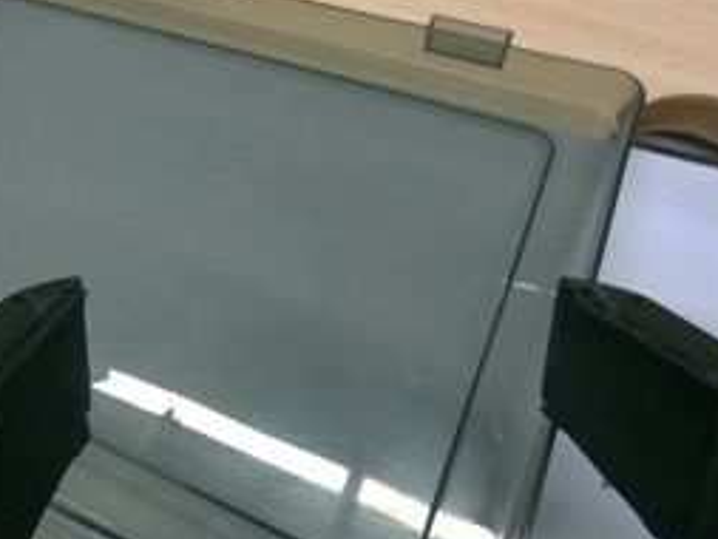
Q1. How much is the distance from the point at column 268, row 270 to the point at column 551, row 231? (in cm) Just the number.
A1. 6.6

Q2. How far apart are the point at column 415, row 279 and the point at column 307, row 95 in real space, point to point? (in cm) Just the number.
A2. 5.9

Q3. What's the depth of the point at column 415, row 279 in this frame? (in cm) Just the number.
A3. 14.7

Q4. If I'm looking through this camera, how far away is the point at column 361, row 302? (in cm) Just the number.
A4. 14.5

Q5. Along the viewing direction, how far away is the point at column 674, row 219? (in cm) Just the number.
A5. 15.0

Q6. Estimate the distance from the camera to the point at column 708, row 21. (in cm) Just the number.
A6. 19.9

